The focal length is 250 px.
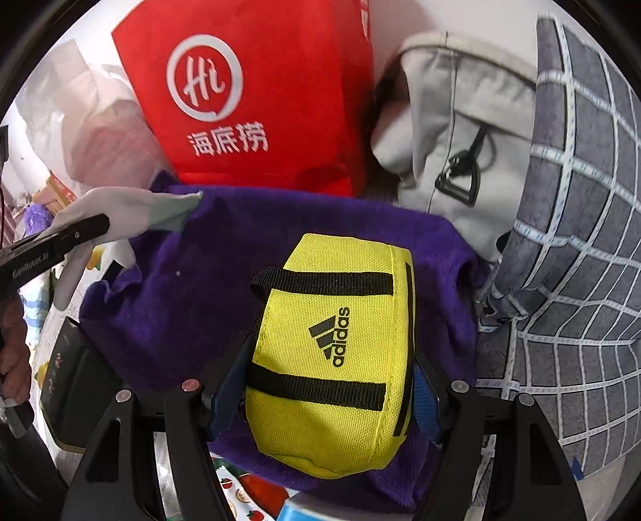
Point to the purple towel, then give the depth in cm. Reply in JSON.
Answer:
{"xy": [176, 297], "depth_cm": 20.3}

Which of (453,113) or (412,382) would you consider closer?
(412,382)

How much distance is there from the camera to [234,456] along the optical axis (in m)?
0.10

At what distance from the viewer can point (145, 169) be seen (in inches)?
9.47

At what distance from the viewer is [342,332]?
9.9 cm

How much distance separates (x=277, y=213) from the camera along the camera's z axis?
0.733 ft

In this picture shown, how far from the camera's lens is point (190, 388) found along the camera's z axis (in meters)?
0.07

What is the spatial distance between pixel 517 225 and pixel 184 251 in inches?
11.38

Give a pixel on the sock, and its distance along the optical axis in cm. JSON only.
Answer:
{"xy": [120, 209], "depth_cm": 15.6}

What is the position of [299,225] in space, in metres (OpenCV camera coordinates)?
(-0.023, -0.043, 0.220)

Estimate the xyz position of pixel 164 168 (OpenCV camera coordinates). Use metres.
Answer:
(-0.215, -0.139, 0.258)

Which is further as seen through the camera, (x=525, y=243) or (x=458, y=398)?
(x=525, y=243)

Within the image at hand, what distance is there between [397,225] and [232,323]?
15.2cm

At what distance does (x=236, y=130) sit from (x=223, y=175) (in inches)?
2.51

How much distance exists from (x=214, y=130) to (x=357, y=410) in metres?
0.23

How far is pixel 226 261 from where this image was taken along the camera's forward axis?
22.1cm

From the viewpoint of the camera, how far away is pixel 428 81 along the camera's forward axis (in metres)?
0.12

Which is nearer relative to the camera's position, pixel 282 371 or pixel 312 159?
pixel 282 371

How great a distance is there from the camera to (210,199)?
24.2 centimetres

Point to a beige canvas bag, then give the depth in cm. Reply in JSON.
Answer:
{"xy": [460, 132], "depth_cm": 13.4}
